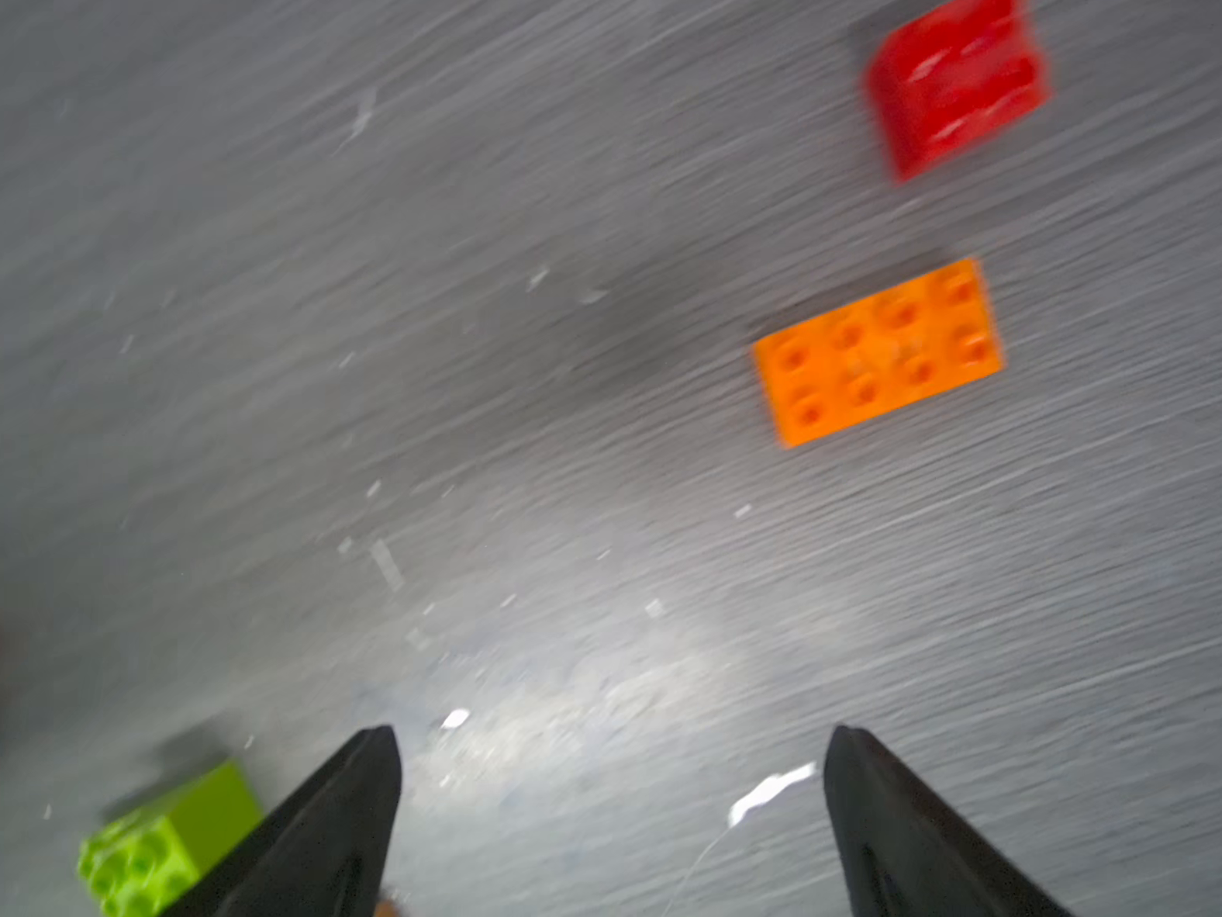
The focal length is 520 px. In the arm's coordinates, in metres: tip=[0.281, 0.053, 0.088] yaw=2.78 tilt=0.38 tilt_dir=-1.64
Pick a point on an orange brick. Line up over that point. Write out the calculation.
Orange brick: at (881, 354)
Going straight down, the gripper lands at: (659, 596)
Gap right in the picture ≈ 0.061 m
Gap up in the picture ≈ 0.072 m
Picture right, in the arm's axes = (cos(yaw), sin(yaw)) = (cos(2.78), sin(2.78)) = (-0.935, 0.354)
Picture up, in the arm's axes = (-sin(yaw), cos(yaw)) = (-0.354, -0.935)
Move = gap right * picture right + gap up * picture up = 0.061 * (-0.935, 0.354) + 0.072 * (-0.354, -0.935) = (-0.083, -0.046) m
Target = tip + move = (0.281, 0.053) + (-0.083, -0.046) = (0.198, 0.007) m
Length of the move = sqrt((-0.083)^2 + (-0.046)^2) = 0.095 m
Already lined up (within 0.02 m)? 0.095 >= 0.02, so no
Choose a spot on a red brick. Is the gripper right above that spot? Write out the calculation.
Red brick: at (957, 80)
Going straight down, the gripper lands at: (659, 596)
Gap right in the picture ≈ 0.075 m
Gap up in the picture ≈ 0.136 m
Picture right, in the arm's axes = (cos(yaw), sin(yaw)) = (cos(2.78), sin(2.78)) = (-0.935, 0.354)
Picture up, in the arm's axes = (-sin(yaw), cos(yaw)) = (-0.354, -0.935)
Move = gap right * picture right + gap up * picture up = 0.075 * (-0.935, 0.354) + 0.136 * (-0.354, -0.935) = (-0.118, -0.101) m
Target = tip + move = (0.281, 0.053) + (-0.118, -0.101) = (0.163, -0.048) m
Length of the move = sqrt((-0.118)^2 + (-0.101)^2) = 0.155 m
Lined up (within 0.02 m)? 0.155 >= 0.02, so no
